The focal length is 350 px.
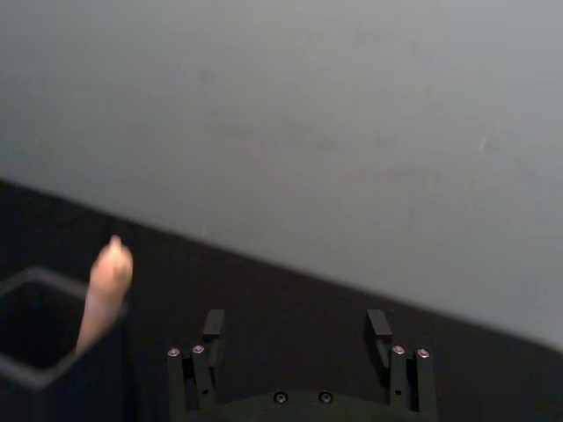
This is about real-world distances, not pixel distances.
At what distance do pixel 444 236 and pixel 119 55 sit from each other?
447mm

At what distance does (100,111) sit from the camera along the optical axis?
463mm

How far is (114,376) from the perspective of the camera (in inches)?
6.63

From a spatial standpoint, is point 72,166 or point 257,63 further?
point 72,166

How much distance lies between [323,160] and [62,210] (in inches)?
14.76

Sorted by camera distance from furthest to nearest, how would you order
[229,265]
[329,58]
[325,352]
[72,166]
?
[72,166] → [229,265] → [329,58] → [325,352]

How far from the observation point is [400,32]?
331 millimetres

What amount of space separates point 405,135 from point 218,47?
9.00 inches

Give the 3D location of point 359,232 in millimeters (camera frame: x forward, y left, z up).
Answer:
(419, -96, -26)

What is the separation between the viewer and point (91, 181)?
1.673 feet

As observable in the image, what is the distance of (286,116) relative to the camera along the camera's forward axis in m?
0.394

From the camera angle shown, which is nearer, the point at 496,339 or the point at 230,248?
the point at 496,339

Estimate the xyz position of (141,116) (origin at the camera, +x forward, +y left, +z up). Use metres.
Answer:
(0.448, 0.180, 0.123)

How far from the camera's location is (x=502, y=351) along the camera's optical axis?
366 millimetres

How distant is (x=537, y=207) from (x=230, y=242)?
1.181 feet

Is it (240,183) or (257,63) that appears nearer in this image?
(257,63)

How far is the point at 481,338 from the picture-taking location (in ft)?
1.240

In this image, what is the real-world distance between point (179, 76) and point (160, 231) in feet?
0.671

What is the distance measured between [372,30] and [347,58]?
3.4 centimetres

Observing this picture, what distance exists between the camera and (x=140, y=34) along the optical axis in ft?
1.340

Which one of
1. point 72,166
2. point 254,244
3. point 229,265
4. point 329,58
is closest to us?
point 329,58

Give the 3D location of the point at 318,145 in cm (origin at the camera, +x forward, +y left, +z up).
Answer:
(39.5, -4.5, 7.5)

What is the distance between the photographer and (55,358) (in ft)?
0.658
